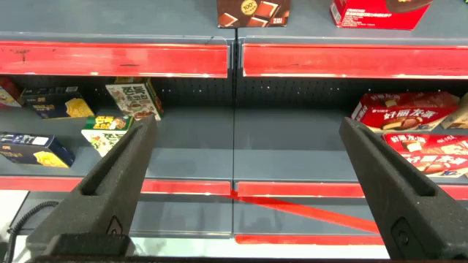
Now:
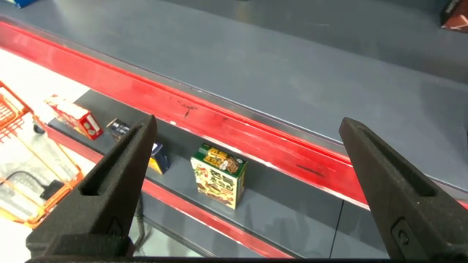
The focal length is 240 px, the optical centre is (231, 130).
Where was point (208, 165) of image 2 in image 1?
[99, 130]
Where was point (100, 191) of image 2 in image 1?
on the gripper
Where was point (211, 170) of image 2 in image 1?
[104, 134]
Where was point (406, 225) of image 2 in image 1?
on the gripper
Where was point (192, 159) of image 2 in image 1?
[84, 131]
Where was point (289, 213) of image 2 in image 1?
[195, 153]
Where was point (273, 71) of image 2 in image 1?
[90, 10]
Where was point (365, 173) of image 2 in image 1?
on the gripper
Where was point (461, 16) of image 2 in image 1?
out of view
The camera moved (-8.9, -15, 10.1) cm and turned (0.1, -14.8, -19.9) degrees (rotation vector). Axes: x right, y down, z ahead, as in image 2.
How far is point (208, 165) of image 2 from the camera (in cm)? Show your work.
In image 1: (99, 130)
Lens distortion: small
Corrected for the turn = (99, 130) rotated by (-0.1, 14.8, 19.9) degrees = (177, 100)
Disparity in y = 100 - 165 = -65 px
Pixels from centre = 100 - 130 = -30 px
Depth = (focal length * move down - pixels from centre * move ahead) / disparity = (240 * (-15) - (-30) * 10.1) / (-65) = (-3600 - (-303)) / (-65) = -3297 / (-65) = 50.7 cm
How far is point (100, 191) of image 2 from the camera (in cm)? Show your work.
In image 1: it moves with the camera, so can't triangulate
Depth by eye ≈ 7.9 cm
